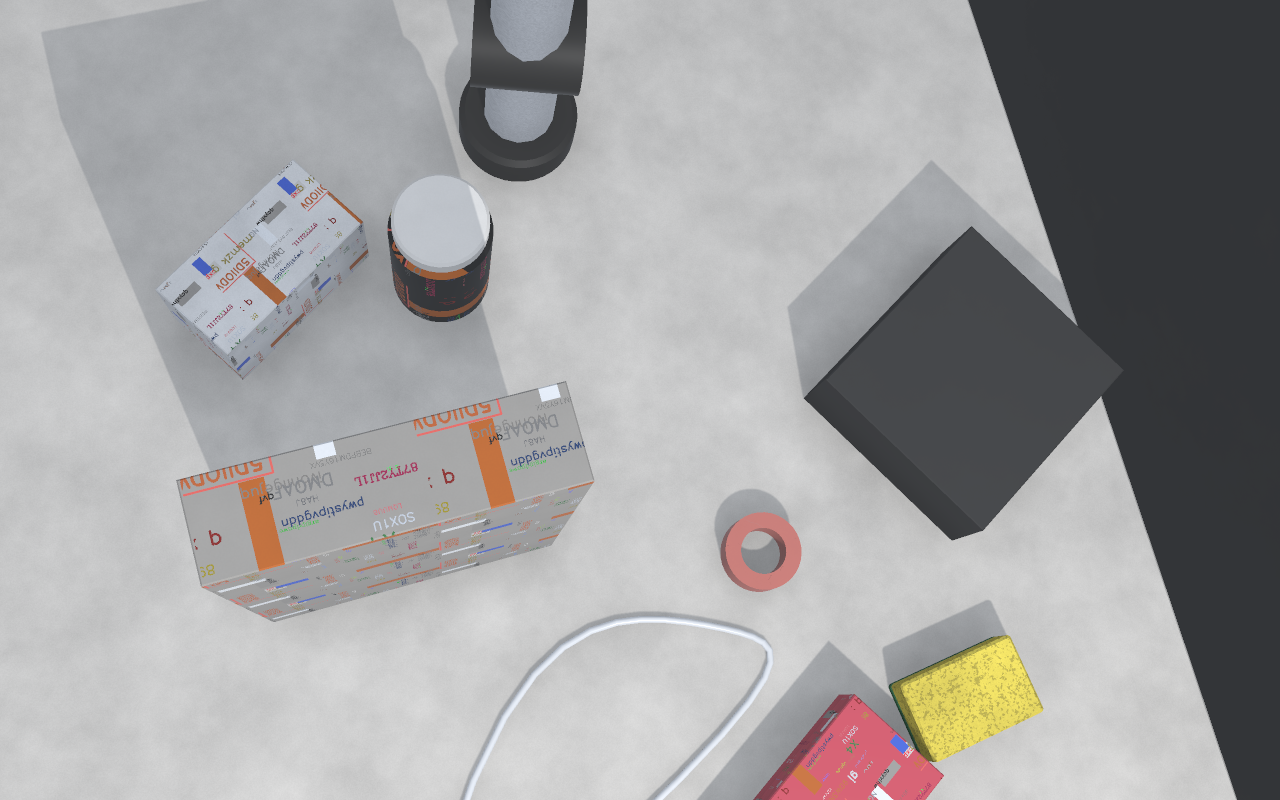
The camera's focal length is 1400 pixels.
Operator: The point at (553, 311) — depth? Give it in m.
Robot: roughly 1.003 metres
Operator: whats closer to the camera the point at (1121, 359) or the box at (388, 504)
Robot: the box at (388, 504)
Operator: Let me check the distance from the point at (553, 311) to the box at (388, 504). Give it in m.
Robot: roughly 0.356 metres
